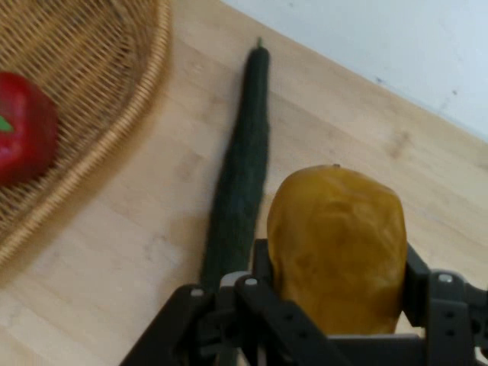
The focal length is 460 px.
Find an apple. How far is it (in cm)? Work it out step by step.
Pixel: (23, 126)
Edges: (28, 80), (28, 181)
Span in the image = 181 - 80 = 101 px
True span ~ 7.2 cm
Distance = focal length * true span / span in the image = 460 * 7.2 / 101 = 32.8 cm
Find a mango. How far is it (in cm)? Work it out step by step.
Pixel: (339, 244)
Edges: (268, 249), (406, 249)
Span in the image = 406 - 268 = 138 px
True span ~ 4.6 cm
Distance = focal length * true span / span in the image = 460 * 4.6 / 138 = 15.3 cm
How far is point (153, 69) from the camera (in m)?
0.307
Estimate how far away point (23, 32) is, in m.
0.385
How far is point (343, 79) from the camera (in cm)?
38.1
